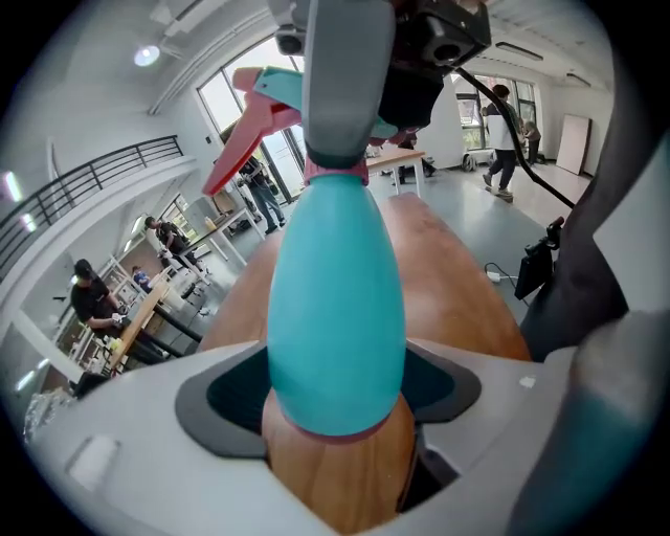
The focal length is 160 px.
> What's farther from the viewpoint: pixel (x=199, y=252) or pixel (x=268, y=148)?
Pixel (x=199, y=252).
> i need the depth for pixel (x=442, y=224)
About 1.0 feet.
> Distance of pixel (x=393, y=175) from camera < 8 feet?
No.
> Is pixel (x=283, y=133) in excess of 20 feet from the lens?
No.
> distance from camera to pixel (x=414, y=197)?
About 1.5 feet.
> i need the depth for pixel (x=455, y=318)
About 0.6 feet.
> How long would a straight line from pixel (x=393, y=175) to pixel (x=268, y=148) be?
About 10.4 feet.
